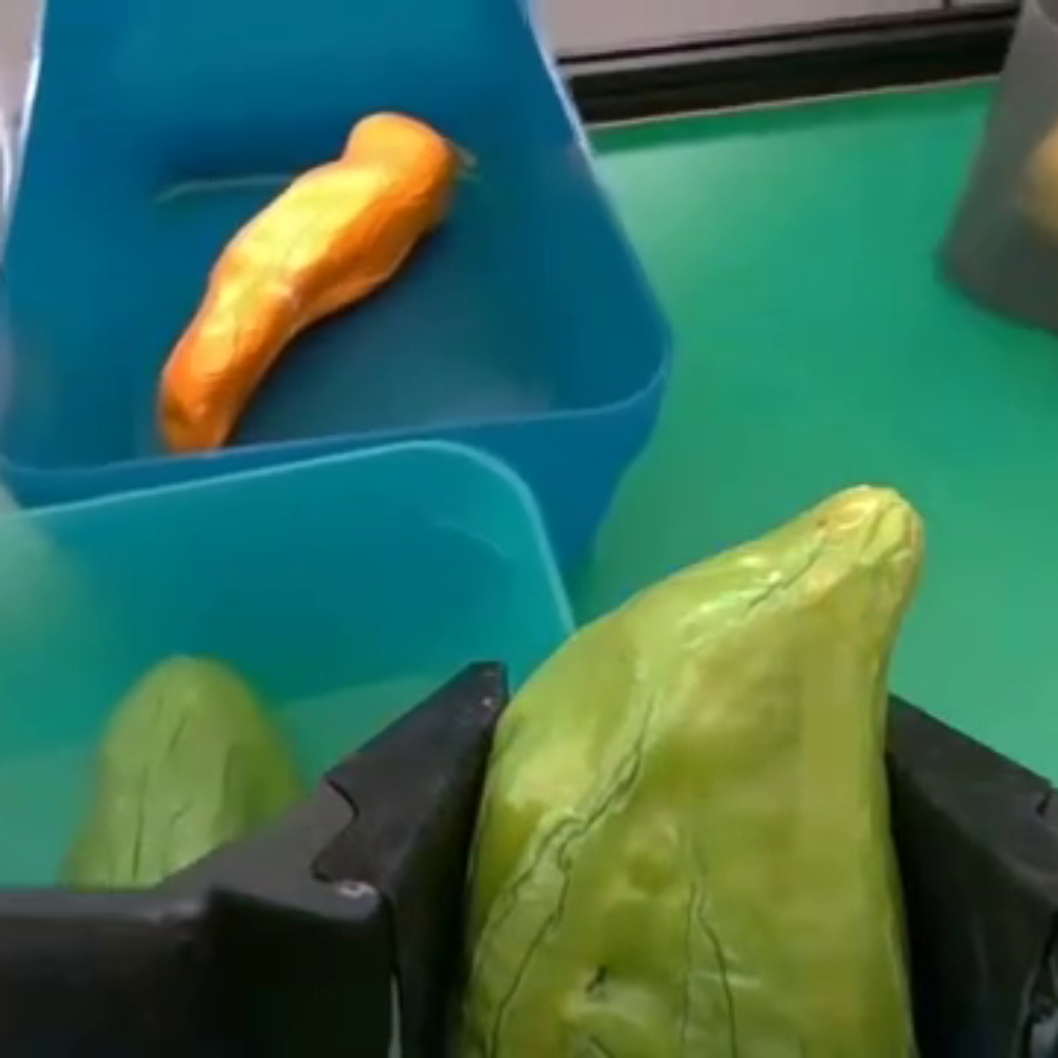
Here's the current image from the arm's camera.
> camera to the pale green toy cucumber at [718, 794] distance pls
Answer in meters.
The depth is 0.071 meters.
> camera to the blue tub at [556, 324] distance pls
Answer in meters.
The depth is 0.270 meters.
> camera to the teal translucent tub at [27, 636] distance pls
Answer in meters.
The depth is 0.178 meters.
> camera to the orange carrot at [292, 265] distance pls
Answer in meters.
The depth is 0.259 meters.
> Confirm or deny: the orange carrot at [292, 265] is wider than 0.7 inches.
yes
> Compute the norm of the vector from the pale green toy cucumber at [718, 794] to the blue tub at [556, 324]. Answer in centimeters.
Roughly 21.5 centimeters in a straight line.
